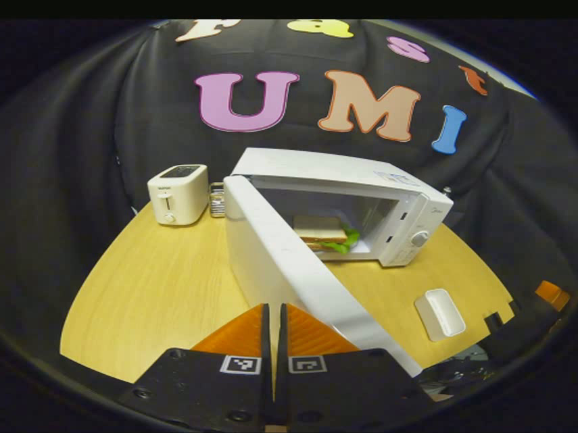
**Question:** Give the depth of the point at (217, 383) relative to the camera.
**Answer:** 51 mm

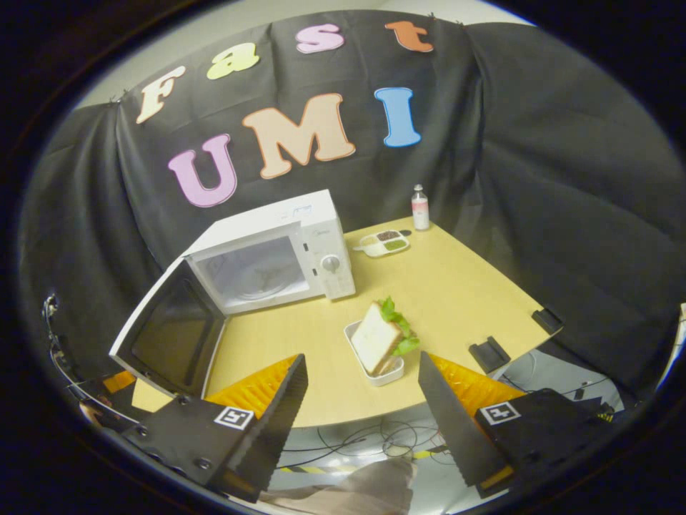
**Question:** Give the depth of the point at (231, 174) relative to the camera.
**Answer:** 761 mm

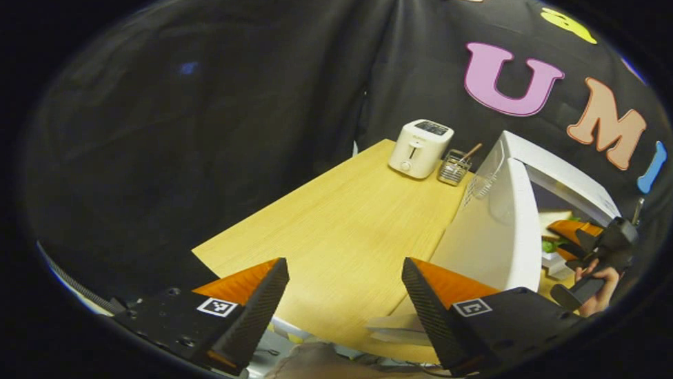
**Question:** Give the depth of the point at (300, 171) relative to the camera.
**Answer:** 692 mm

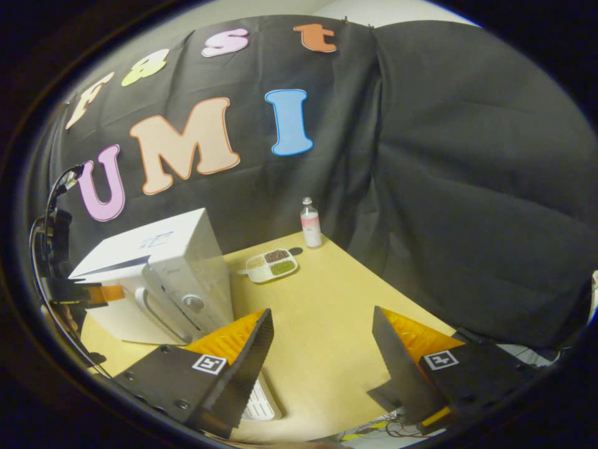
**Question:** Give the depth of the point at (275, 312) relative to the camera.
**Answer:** 440 mm

